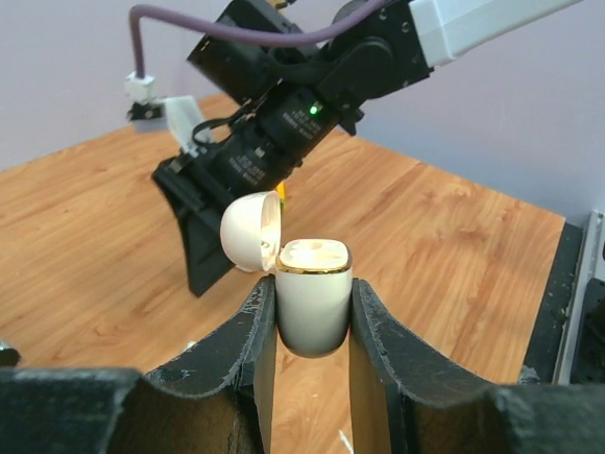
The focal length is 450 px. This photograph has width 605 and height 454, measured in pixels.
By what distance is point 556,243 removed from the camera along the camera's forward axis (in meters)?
0.66

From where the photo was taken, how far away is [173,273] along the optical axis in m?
0.52

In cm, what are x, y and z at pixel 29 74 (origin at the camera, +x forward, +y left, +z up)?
(62.6, 37.1, 20.7)

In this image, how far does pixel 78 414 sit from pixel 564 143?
0.83 meters

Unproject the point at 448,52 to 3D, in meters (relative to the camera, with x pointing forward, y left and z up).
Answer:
(0.304, -0.099, 0.119)

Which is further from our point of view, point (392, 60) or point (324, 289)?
point (392, 60)

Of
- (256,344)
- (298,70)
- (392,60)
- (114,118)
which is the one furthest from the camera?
(114,118)

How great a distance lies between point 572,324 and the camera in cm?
52.6

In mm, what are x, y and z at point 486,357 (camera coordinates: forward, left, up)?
(471, -197, -140)

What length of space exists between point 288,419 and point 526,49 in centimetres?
64.8

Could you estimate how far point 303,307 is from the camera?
4.79 inches

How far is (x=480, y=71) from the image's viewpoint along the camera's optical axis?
74.2 cm

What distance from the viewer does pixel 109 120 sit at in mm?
762

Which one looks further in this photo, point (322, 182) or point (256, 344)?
point (322, 182)

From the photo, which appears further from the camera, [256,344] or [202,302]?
[202,302]

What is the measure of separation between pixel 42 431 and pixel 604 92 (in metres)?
0.82

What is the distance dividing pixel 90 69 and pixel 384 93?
557 millimetres

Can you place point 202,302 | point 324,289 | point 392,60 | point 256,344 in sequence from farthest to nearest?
point 202,302 > point 392,60 > point 324,289 > point 256,344

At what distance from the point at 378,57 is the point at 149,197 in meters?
0.43

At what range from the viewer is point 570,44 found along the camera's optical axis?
65.6cm

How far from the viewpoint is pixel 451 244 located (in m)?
0.63

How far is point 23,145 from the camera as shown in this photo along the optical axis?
658 millimetres

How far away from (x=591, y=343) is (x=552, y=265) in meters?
0.16
